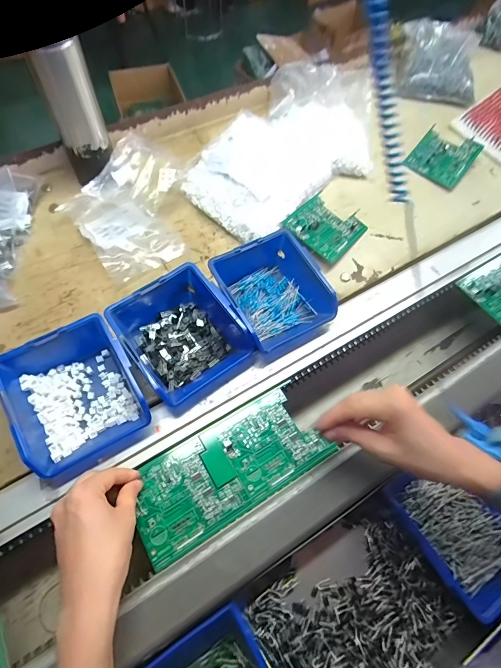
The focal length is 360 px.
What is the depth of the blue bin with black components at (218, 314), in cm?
41.9
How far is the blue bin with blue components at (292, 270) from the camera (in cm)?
45.1
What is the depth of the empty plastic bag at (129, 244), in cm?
50.7
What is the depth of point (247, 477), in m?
0.384
